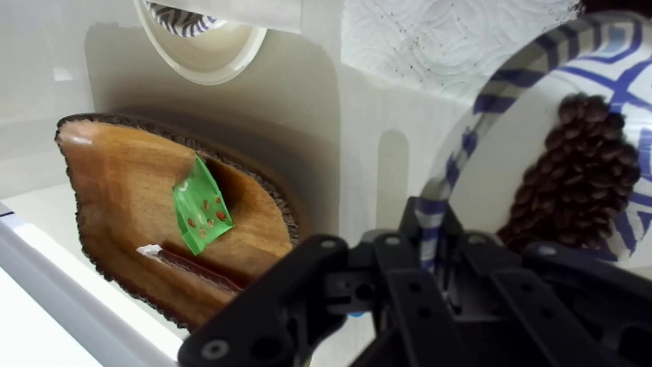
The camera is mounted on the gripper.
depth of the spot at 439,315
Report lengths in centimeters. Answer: Approximately 8.6 cm.
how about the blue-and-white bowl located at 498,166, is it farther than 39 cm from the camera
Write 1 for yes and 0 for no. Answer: 0
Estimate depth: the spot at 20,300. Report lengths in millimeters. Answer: Approximately 941 mm.
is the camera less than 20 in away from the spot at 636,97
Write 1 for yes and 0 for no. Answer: 1
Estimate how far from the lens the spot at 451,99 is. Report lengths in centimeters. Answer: It's roughly 30.6 cm from the lens.
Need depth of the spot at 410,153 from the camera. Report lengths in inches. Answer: Maybe 13.4 in.
